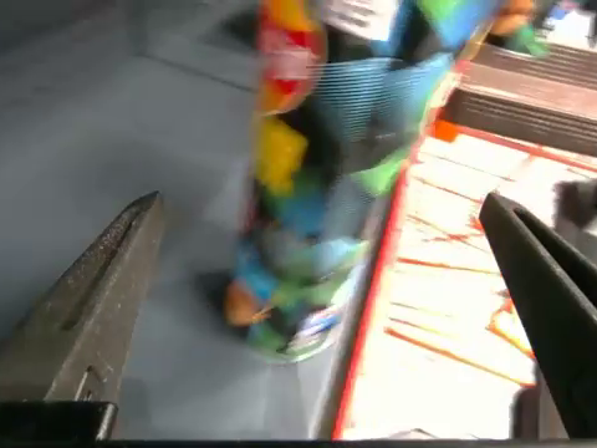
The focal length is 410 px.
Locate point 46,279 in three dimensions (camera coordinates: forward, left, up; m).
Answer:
(0.214, 0.135, -0.030)

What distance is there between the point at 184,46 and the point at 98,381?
0.440m

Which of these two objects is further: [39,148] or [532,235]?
[39,148]

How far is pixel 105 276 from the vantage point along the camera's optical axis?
86mm

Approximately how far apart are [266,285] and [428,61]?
4.26 inches

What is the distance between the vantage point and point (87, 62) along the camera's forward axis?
364 millimetres

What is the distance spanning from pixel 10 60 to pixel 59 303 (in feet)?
0.990

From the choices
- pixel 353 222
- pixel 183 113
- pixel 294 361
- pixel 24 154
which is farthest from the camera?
pixel 183 113

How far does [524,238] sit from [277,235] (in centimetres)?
8.3

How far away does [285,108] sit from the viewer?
0.123 metres

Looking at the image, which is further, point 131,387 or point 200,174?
point 200,174

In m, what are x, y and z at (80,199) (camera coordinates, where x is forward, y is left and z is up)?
(0.257, 0.140, 0.016)

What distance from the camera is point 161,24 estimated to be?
0.451 m

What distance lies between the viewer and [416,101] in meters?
0.117

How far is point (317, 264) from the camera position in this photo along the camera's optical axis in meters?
0.160

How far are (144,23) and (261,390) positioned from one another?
398mm

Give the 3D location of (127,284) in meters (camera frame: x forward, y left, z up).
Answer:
(0.094, 0.040, -0.014)

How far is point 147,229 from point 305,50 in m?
0.064

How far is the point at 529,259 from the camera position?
0.101 metres

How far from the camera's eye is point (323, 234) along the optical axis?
14.8cm

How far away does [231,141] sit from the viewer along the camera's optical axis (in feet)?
1.115

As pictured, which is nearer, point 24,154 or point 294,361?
point 294,361

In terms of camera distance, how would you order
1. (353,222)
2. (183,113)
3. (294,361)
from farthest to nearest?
(183,113)
(294,361)
(353,222)
